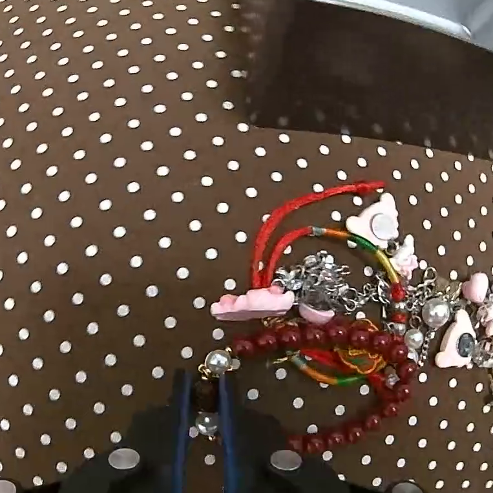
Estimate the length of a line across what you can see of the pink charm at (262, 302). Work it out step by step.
Physical span ≈ 2.6 cm
Edge pixels: (211, 310), (294, 298)
Span in the image = sqrt((294 - 211)^2 + (310 - 298)^2) = 84 px
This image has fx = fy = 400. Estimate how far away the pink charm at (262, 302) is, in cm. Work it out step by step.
Depth = focal length * physical span / span in the image = 400 * 2.6 / 84 = 12.4 cm
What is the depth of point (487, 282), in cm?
12.7
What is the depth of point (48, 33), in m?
0.137
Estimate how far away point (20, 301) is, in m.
0.122
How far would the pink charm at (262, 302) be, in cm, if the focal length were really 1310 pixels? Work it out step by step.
Depth = focal length * physical span / span in the image = 1310 * 2.6 / 84 = 40.5 cm
